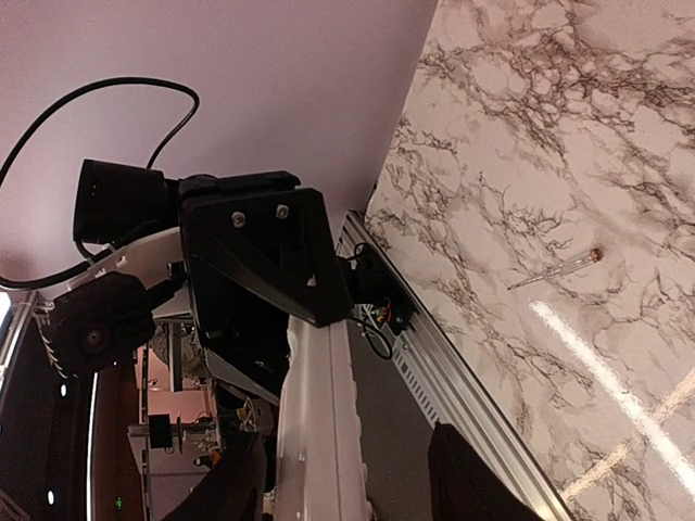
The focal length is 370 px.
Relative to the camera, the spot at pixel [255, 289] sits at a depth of 13.5 centimeters.
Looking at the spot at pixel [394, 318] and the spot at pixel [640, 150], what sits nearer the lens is the spot at pixel [640, 150].
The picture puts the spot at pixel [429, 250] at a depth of 57.4 centimeters.
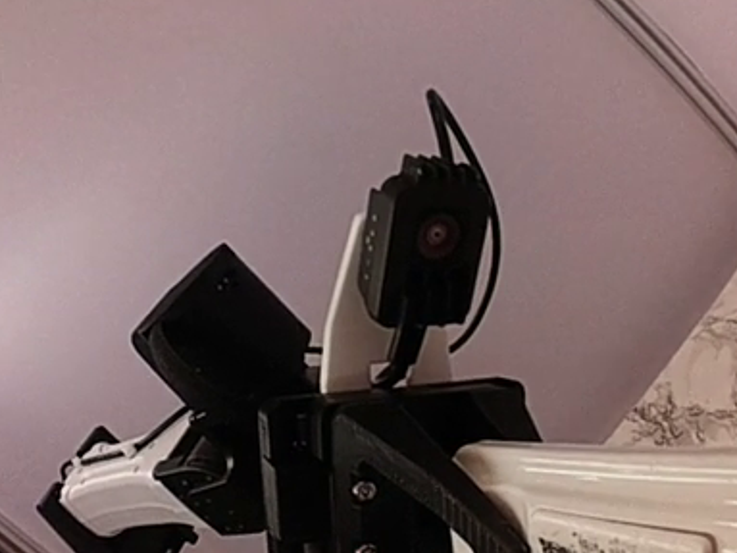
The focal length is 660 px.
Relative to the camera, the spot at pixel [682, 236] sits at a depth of 79.9 centimeters.
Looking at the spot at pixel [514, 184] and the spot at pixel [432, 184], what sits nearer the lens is the spot at pixel [432, 184].
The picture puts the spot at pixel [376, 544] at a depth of 19.7 centimeters.
